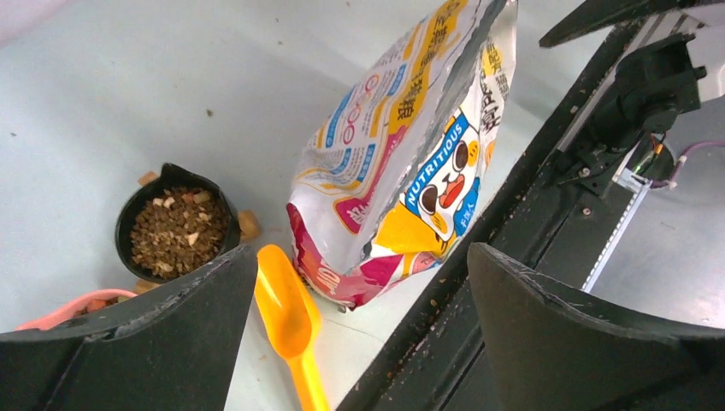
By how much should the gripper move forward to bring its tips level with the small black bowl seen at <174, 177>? 22.0 cm ahead.
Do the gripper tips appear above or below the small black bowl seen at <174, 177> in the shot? In the shot, the gripper tips are below the small black bowl seen at <174, 177>.
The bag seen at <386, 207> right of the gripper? yes
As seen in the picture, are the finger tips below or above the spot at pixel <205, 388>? In the picture, the finger tips are above the spot at pixel <205, 388>.
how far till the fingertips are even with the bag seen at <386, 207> 5.8 cm forward.
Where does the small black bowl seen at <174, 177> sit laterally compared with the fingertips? Maybe 22.1 cm left.
